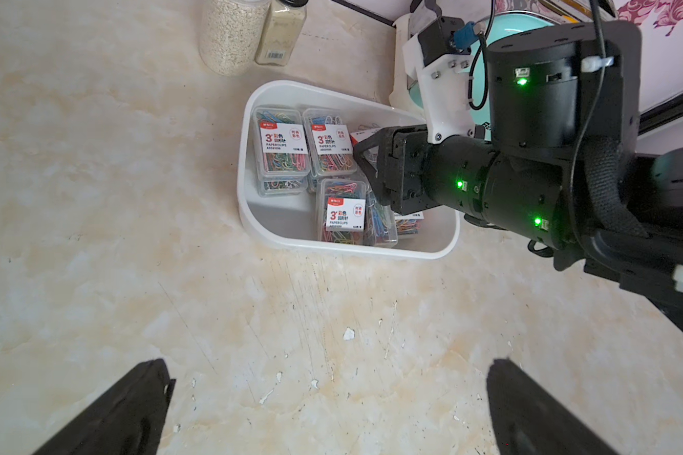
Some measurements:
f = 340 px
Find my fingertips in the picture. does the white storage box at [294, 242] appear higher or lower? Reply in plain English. The white storage box at [294, 242] is higher in the picture.
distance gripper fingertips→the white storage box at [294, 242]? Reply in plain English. The white storage box at [294, 242] is located 201 millimeters from the end effector's fingertips.
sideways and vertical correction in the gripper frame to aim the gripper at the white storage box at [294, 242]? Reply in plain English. The sideways and vertical offset from the gripper's axis to the white storage box at [294, 242] is 22 millimeters left and 83 millimeters down.
